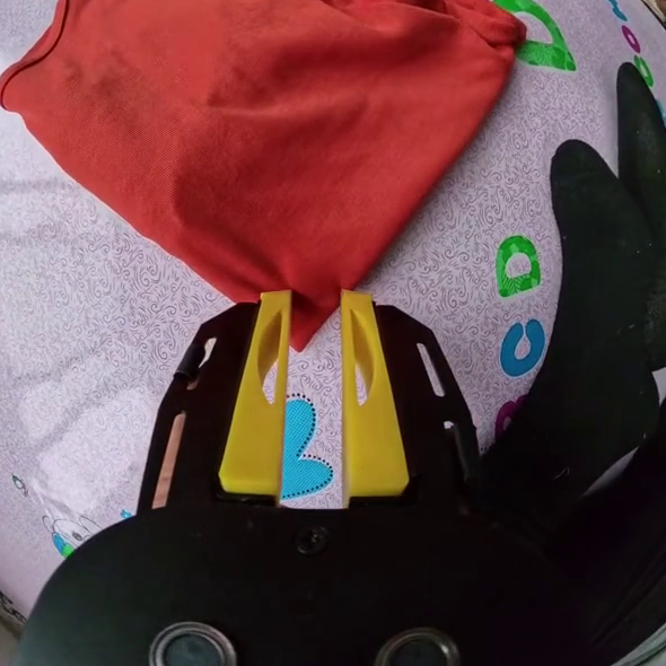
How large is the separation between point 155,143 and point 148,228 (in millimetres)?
47

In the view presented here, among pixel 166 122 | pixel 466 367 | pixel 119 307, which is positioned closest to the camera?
pixel 166 122

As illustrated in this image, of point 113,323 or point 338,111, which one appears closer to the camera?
point 338,111

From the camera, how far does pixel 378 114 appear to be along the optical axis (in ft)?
0.48

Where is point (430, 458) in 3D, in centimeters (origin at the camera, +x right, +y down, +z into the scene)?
(2.3, 3.0, 7.1)

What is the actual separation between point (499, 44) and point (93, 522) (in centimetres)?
48.9

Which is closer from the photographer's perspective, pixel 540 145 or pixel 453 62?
pixel 453 62

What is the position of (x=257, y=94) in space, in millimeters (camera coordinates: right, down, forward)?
(-37, -122, 131)

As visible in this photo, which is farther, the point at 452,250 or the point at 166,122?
the point at 452,250

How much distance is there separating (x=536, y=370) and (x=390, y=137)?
0.19 metres

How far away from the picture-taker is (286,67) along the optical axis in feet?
0.41

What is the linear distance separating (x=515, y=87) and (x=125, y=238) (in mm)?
285

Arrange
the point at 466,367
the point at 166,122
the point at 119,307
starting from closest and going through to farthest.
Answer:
1. the point at 166,122
2. the point at 119,307
3. the point at 466,367

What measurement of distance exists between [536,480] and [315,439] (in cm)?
14.8

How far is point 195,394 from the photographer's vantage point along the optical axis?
0.08 metres

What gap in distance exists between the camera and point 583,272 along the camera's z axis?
157 mm

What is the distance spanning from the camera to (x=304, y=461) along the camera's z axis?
20.6 cm

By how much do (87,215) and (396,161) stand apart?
191mm

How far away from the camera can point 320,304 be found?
0.17 metres

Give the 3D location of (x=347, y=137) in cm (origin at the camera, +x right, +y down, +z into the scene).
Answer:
(0.9, -10.2, 14.7)

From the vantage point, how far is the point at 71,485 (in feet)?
0.64

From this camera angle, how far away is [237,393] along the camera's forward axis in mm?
82

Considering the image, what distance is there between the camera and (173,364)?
0.18 metres
